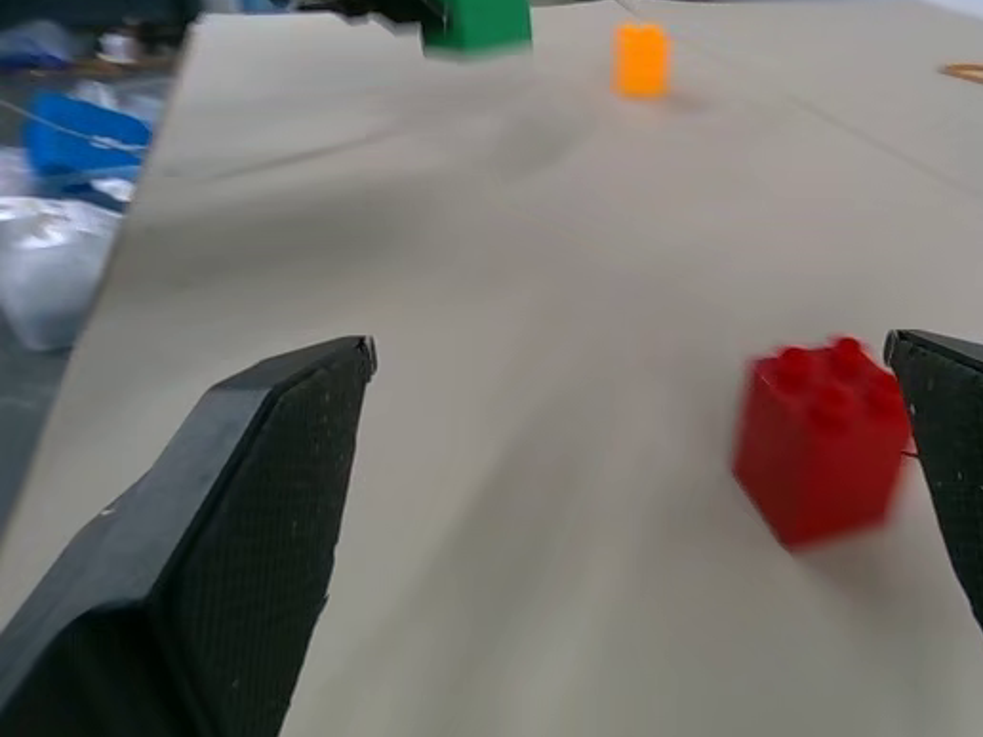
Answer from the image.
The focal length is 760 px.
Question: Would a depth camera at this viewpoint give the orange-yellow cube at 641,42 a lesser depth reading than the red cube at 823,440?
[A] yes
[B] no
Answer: B

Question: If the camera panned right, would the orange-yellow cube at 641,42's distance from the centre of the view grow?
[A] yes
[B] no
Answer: B

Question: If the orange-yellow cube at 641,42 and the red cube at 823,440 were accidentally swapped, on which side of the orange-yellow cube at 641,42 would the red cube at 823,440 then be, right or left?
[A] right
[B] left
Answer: B

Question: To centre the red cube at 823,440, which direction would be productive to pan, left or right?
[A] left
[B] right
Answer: B

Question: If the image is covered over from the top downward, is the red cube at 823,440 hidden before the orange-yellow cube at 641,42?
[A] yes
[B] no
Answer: B

